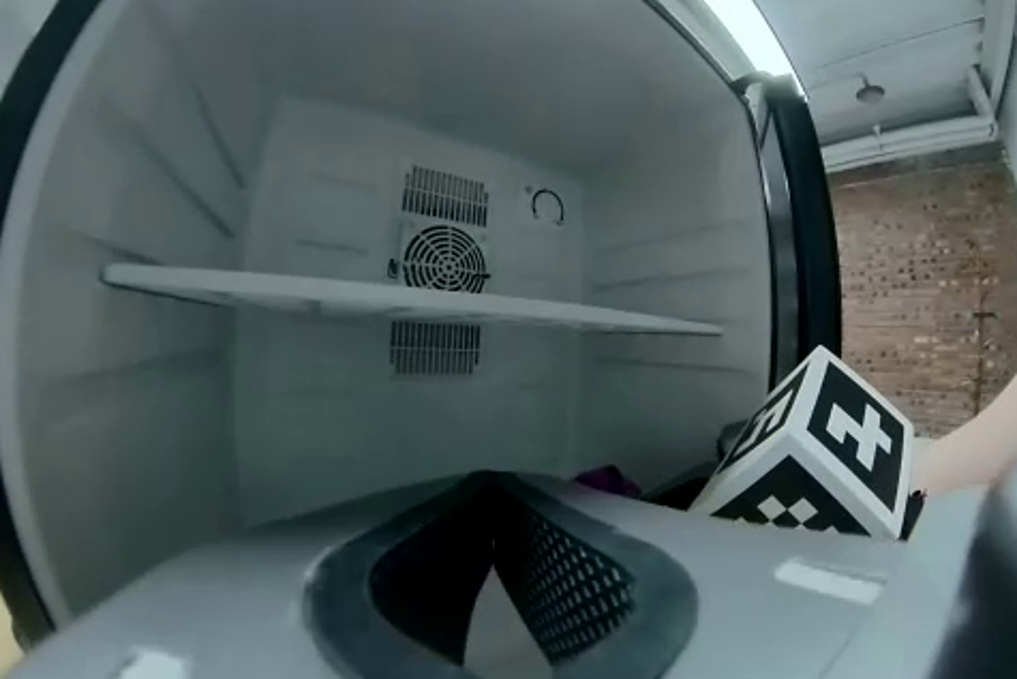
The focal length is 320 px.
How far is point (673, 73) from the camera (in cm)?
19.3
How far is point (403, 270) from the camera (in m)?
0.280
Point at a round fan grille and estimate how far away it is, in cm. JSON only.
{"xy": [444, 262], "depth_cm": 29.3}
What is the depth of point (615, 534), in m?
0.061
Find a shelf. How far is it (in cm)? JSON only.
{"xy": [410, 296], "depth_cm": 12.8}
